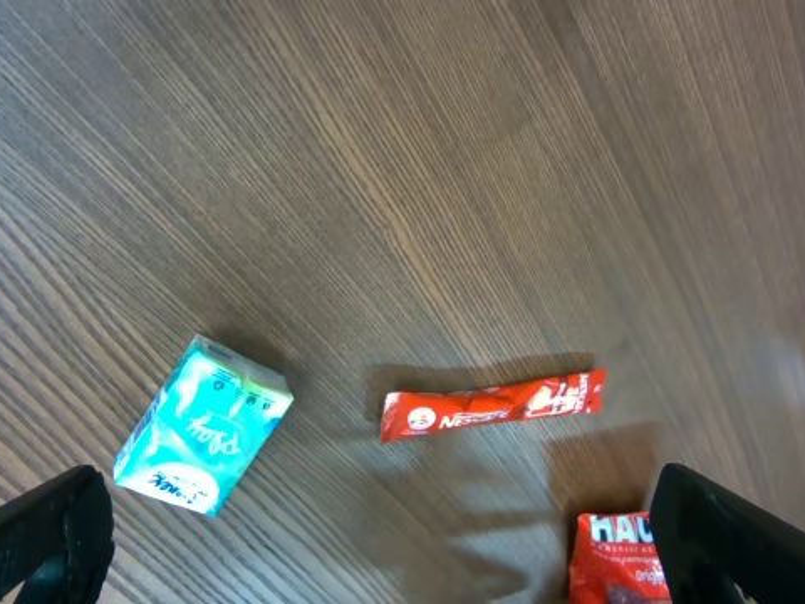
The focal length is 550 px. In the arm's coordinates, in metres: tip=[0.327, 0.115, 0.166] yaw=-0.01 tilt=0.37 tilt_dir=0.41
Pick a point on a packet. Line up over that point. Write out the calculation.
Packet: at (222, 401)
Going straight down, the gripper lands at: (251, 265)
Offset right in the picture: about -0.019 m
Offset up in the picture: about -0.055 m
Picture right, in the arm's axes = (cos(yaw), sin(yaw)) = (cos(-0.01), sin(-0.01)) = (1.000, -0.010)
Picture up, in the arm's axes = (-sin(yaw), cos(yaw)) = (0.010, 1.000)
Move = offset right * picture right + offset up * picture up = -0.019 * (1.000, -0.010) + (-0.055) * (0.010, 1.000) = (-0.020, -0.055) m
New position = tip + move = (0.327, 0.115) + (-0.020, -0.055) = (0.307, 0.060) m
Length of the move = sqrt((-0.020)^2 + (-0.055)^2) = 0.059 m
Already lined up (within 0.02 m)? 0.059 >= 0.02, so no
